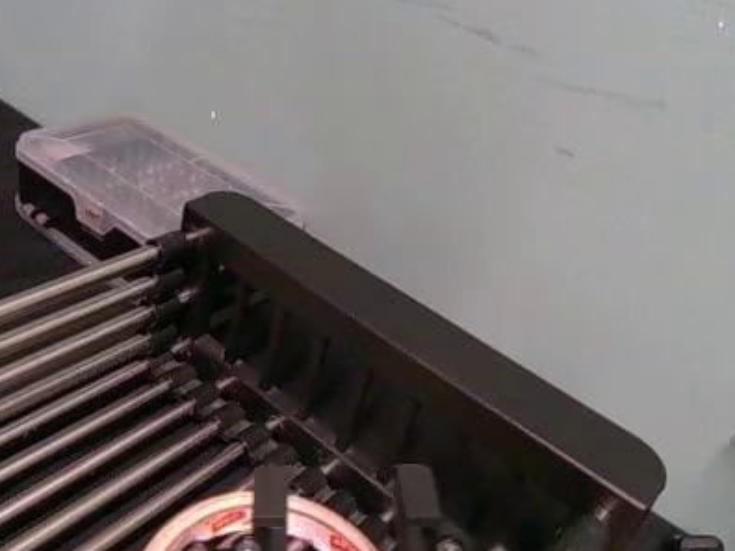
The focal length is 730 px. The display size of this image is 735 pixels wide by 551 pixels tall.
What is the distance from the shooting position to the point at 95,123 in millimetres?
452

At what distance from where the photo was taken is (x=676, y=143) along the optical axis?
11.62 inches

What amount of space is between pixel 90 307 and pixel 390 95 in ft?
0.584

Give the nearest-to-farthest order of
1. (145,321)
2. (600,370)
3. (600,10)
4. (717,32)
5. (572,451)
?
(572,451) → (717,32) → (600,10) → (145,321) → (600,370)

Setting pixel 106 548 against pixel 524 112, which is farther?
pixel 524 112

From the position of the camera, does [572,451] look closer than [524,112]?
Yes

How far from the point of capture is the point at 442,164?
1.184ft

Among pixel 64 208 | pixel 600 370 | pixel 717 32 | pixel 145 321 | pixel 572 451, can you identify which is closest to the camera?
pixel 572 451

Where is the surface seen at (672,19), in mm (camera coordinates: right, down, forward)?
(115, -97, 281)

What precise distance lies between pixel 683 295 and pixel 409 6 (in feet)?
0.584

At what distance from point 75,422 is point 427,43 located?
0.770 ft

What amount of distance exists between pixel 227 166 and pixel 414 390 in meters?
0.233

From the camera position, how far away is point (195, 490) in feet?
0.944

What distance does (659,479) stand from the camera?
0.242 m

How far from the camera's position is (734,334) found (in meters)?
0.306

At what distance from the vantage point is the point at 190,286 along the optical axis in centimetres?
33.4

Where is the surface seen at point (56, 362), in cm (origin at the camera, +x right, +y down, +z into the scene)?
(-12.5, 3.5, 28.7)

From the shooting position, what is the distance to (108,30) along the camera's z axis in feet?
1.565

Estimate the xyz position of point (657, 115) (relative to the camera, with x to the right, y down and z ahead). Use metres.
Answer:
(0.114, -0.063, 0.296)

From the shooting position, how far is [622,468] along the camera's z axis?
0.799ft

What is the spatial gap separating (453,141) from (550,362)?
0.384 feet

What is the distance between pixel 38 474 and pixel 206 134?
242mm

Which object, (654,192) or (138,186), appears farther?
(138,186)
